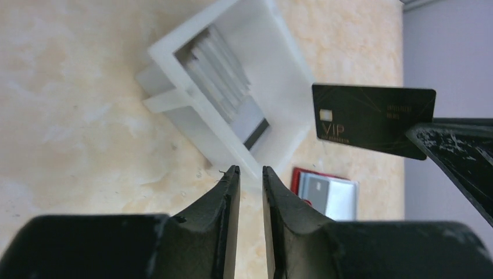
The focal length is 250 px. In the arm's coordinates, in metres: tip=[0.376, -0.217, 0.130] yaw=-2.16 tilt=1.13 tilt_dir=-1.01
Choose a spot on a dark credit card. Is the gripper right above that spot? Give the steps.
Dark credit card: pixel (365, 115)
Going straight down, the gripper lands at: (173, 169)
Offset right in the image ≈ 0.086 m
Offset up in the image ≈ 0.041 m
Image right, in the arm's axes = (cos(yaw), sin(yaw)) = (cos(-2.16), sin(-2.16)) = (-0.556, -0.831)
Image up, in the arm's axes = (-sin(yaw), cos(yaw)) = (0.831, -0.556)
Move = offset right * image right + offset up * image up = 0.086 * (-0.556, -0.831) + 0.041 * (0.831, -0.556) = (-0.014, -0.094) m
New position = tip + move = (0.376, -0.217) + (-0.014, -0.094) = (0.362, -0.311) m
Distance to move = sqrt((-0.014)^2 + (-0.094)^2) = 0.095 m
Lined up (within 0.02 m)? 0.095 >= 0.02, so no
